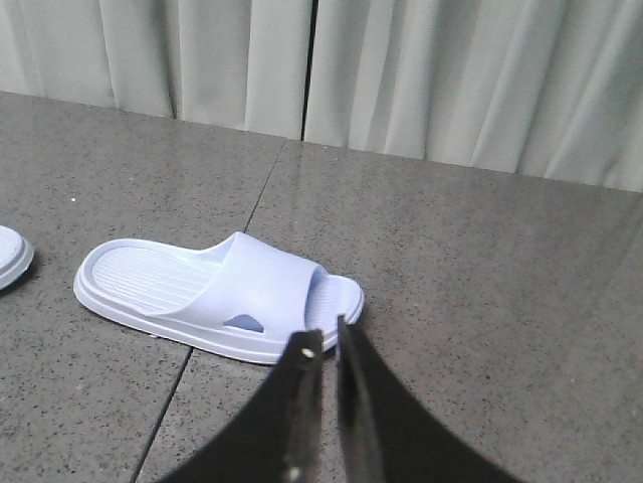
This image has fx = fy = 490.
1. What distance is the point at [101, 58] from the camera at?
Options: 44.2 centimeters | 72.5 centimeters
72.5 centimeters
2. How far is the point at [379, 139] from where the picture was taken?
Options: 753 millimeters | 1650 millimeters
753 millimeters
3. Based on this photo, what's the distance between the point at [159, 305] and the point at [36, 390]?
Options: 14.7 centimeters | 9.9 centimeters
9.9 centimeters
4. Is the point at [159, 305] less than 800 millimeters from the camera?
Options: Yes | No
Yes
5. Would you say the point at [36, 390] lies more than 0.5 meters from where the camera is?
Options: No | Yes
No
